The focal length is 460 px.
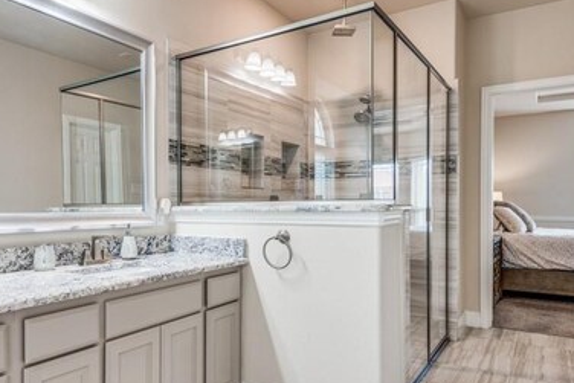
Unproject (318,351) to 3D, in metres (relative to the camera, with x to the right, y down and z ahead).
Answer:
(0.14, 0.75, 2.15)

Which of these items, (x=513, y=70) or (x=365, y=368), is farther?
(x=513, y=70)

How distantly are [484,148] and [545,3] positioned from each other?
1.21 m

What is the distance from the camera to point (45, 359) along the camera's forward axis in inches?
54.0

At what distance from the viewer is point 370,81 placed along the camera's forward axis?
2.78m

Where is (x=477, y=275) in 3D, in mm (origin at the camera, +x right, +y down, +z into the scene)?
(1581, 711, 4019)

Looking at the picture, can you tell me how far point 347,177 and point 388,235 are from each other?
84 cm

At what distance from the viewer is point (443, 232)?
3504 millimetres

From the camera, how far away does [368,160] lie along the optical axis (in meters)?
2.66

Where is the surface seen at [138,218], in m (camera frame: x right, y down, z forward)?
(-0.79, 0.15, 2.36)

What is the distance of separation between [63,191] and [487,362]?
2880 mm

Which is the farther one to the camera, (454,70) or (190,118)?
(454,70)

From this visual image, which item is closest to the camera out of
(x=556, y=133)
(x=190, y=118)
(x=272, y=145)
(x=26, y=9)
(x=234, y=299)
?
(x=26, y=9)

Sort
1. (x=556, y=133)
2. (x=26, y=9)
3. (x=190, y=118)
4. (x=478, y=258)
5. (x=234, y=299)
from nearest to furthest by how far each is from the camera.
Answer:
(x=26, y=9)
(x=234, y=299)
(x=190, y=118)
(x=478, y=258)
(x=556, y=133)

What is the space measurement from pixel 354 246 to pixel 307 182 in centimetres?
124

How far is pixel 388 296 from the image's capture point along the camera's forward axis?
212 cm

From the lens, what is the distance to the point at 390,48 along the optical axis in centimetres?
253

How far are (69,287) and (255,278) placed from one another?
1.06 metres

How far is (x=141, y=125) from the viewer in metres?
2.42

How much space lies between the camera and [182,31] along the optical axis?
2.74m

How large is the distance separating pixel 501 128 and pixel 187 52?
23.1ft

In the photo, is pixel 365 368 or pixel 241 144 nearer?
pixel 365 368

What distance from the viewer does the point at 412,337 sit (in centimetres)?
260
